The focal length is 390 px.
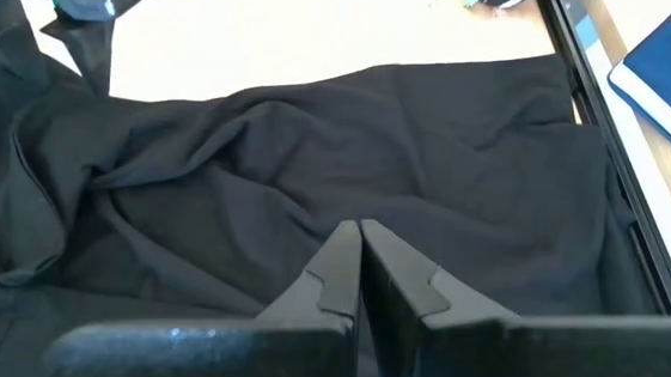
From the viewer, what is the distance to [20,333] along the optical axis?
0.27 meters

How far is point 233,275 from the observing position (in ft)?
1.02

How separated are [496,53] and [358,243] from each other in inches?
17.83

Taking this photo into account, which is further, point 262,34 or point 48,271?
point 262,34

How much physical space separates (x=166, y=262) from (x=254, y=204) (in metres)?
0.08

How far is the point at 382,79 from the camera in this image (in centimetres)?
41.2

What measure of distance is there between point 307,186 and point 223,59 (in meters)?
0.16

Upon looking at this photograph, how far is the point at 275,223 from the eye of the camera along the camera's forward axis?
33.3cm

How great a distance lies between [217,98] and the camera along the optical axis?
0.36m

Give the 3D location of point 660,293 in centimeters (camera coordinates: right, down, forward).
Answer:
(30.4, 9.8, 37.5)

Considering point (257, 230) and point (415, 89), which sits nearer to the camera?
point (257, 230)

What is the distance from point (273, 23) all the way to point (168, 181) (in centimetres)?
21.2

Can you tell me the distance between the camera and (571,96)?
1.434ft

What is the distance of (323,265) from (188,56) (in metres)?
0.37

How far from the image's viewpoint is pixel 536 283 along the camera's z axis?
35.6 cm

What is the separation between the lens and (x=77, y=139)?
32.5 cm

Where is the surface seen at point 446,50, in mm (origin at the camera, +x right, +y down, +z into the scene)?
(129, -160, 450)

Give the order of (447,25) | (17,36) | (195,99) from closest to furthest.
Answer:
(17,36), (195,99), (447,25)

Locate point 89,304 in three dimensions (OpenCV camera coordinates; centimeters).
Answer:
(-18.9, 8.9, 28.8)

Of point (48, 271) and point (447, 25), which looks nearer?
point (48, 271)

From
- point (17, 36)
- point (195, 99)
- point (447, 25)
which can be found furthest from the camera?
point (447, 25)

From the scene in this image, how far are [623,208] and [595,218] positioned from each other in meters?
0.04

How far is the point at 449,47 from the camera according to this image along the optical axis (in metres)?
0.45
